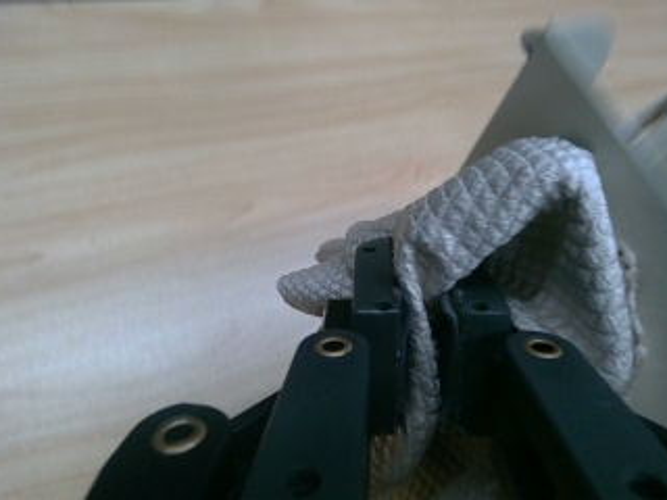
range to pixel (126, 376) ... 19.7 cm
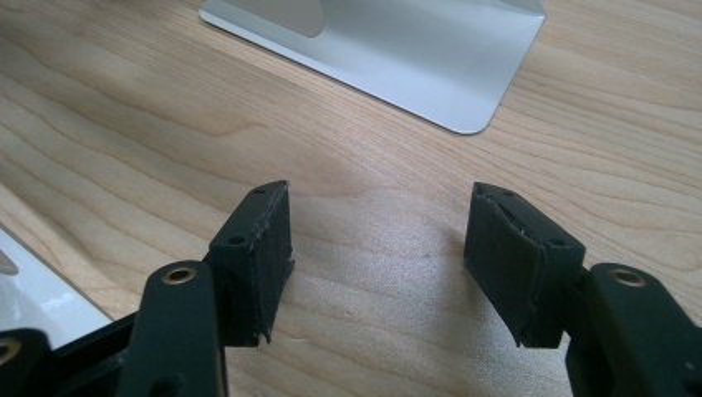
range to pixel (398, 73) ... 14.4 cm
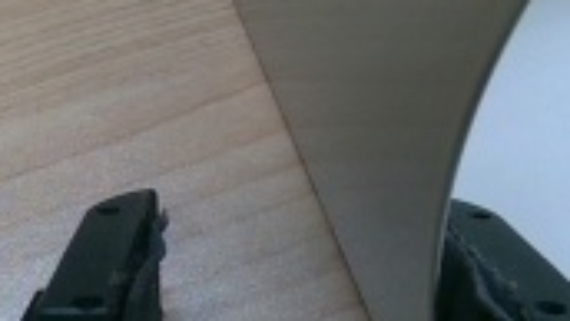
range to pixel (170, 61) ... 14.0 cm
